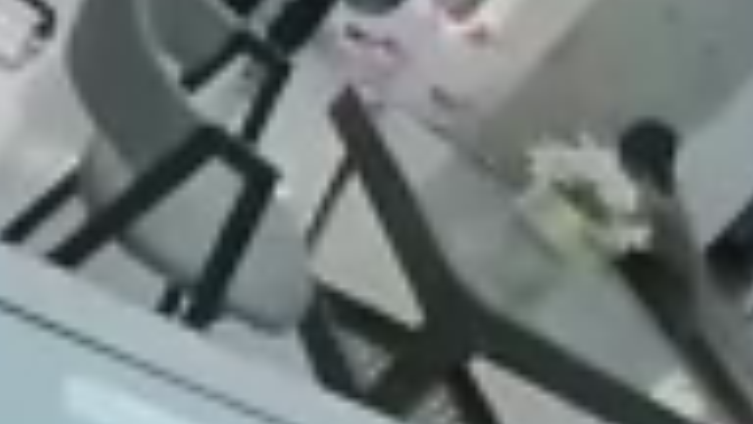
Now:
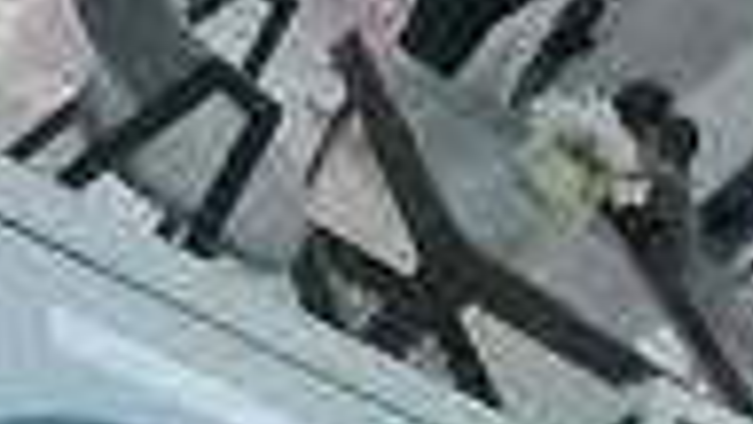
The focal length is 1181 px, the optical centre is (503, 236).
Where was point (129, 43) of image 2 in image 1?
[125, 114]
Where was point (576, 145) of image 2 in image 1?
[577, 191]
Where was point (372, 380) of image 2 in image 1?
out of view
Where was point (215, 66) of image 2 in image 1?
[211, 133]
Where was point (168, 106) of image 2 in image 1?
[165, 174]
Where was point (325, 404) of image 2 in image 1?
out of view
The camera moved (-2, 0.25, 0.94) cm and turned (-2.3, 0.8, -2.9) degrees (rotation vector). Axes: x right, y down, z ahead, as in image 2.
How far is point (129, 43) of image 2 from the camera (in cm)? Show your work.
Same point in image 1: (125, 114)
Lens distortion: too large to triangulate
Estimated depth ≈ 135.5 cm
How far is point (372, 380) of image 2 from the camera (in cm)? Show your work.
Same point in image 1: out of view, so can't triangulate
Estimated depth ≈ 66.9 cm
